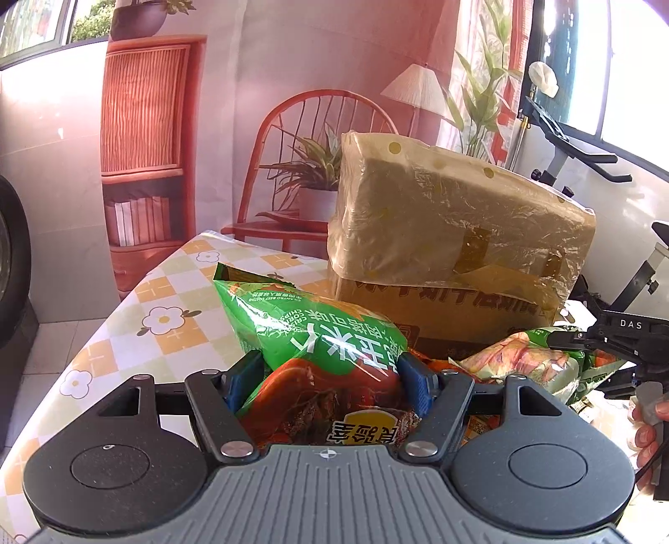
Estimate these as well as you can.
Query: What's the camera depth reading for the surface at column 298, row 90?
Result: ~0.576 metres
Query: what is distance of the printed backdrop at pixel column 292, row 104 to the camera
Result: ~0.588 metres
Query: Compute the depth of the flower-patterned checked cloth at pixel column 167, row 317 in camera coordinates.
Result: ~0.338 metres
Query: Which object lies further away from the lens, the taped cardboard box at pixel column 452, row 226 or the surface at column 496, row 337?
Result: the surface at column 496, row 337
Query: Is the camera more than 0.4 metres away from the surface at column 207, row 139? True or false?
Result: true
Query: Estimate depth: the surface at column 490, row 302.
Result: ~0.302 metres
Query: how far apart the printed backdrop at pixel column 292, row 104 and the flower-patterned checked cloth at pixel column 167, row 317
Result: ~0.501 metres
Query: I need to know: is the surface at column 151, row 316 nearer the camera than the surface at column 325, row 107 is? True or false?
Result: true
